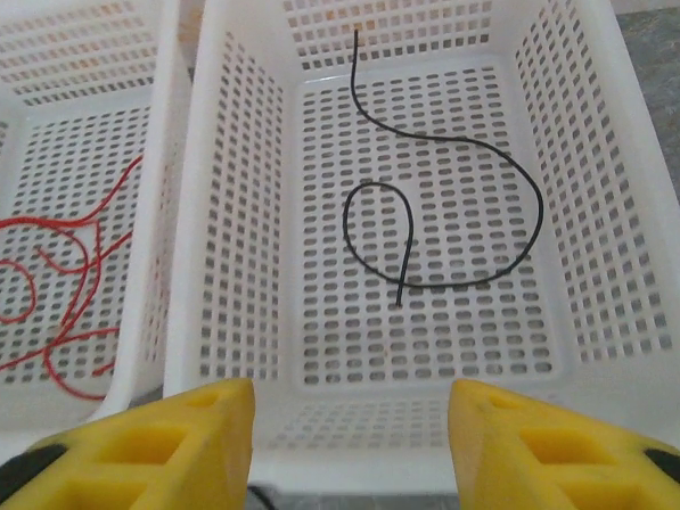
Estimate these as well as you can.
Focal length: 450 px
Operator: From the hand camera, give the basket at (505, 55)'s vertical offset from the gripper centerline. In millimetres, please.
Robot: up 44
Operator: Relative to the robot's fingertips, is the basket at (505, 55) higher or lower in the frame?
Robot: higher
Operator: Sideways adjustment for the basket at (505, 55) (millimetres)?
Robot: right 129
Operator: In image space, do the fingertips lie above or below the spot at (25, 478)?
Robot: above
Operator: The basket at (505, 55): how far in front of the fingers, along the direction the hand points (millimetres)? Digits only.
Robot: 333
